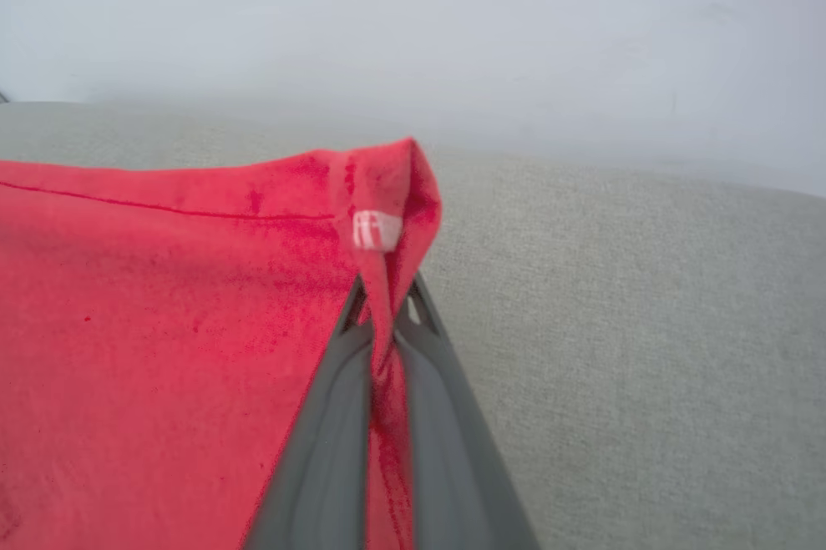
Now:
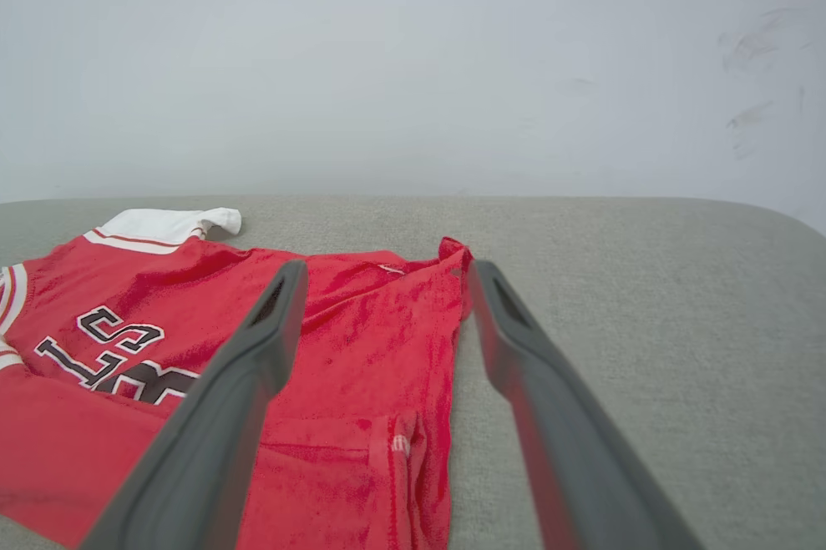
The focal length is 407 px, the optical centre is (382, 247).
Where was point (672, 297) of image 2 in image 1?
[773, 380]
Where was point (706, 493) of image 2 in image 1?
out of view
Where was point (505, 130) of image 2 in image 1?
[598, 62]
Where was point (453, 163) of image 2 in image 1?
[522, 96]
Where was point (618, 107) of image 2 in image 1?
[758, 49]
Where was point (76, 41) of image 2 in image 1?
out of view
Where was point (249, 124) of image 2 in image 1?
[276, 24]
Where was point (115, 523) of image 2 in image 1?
on the gripper
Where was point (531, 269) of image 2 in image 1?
[601, 309]
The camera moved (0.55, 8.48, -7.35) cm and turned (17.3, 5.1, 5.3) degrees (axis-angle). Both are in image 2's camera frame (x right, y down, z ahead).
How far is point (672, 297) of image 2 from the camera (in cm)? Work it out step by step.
In image 1: (773, 380)
Lens distortion: too large to triangulate
Estimated depth ≈ 28.2 cm
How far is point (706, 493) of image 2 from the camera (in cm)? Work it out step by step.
In image 1: out of view, so can't triangulate
Estimated depth ≈ 18.1 cm
